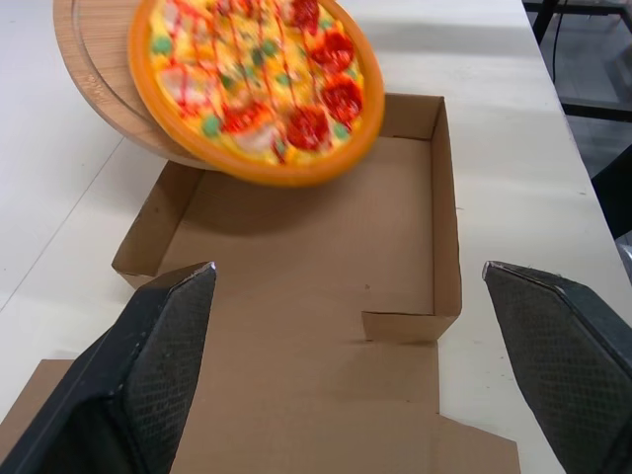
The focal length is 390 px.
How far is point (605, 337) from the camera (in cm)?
6.2
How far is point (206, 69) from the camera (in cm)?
23.3
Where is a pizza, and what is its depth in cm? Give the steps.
Pixel: (260, 76)
Edge pixels: (157, 83), (363, 83)
Size in the image = 363 - 157 = 206 px
Actual size ≈ 13.4 cm
Distance = focal length · actual size / size in the image = 390 · 13.4 / 206 = 25.4 cm
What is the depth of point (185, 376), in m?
0.08
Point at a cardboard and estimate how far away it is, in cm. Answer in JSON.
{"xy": [341, 266], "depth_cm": 25.0}
